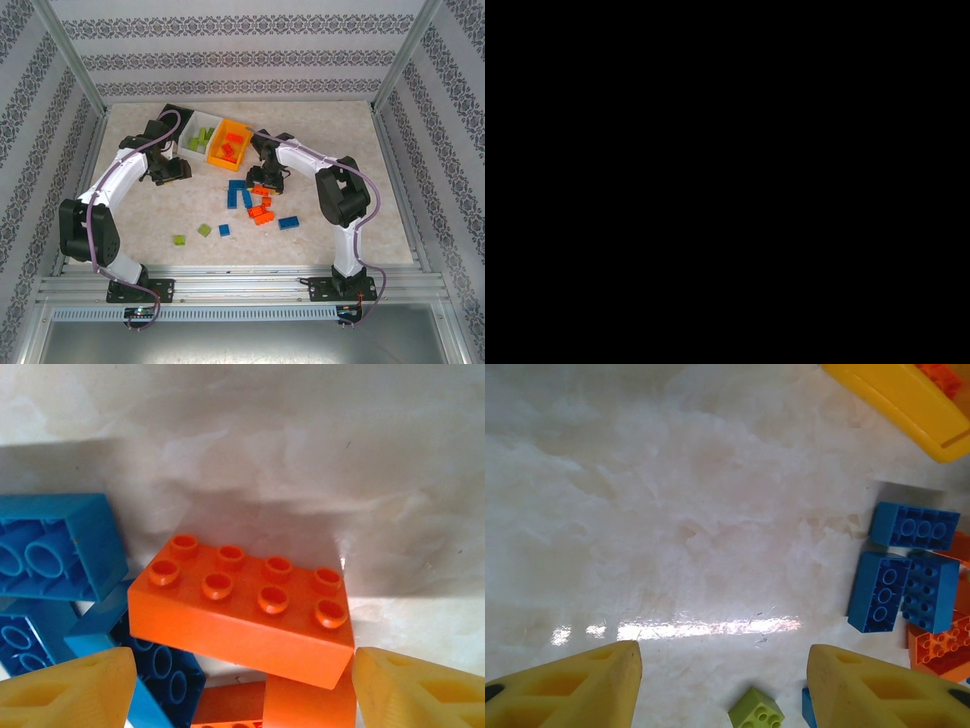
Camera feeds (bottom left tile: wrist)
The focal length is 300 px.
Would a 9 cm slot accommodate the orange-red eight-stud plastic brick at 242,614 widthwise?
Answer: Yes
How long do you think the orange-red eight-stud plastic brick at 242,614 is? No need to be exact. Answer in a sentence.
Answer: That's around 6 cm.
